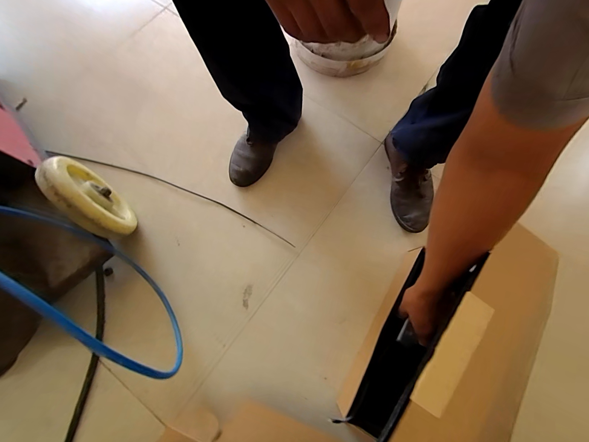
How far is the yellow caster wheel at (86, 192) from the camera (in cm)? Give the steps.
Endpoints: (42, 161), (128, 235)
Real size ≈ 23.1 cm
Apparent size = √((128 - 42)² + (235 - 161)²) = 113 px
Focal length ≈ 260 px
Distance = focal length · real size / apparent size = 260 · 23.1 / 113 = 53.2 cm
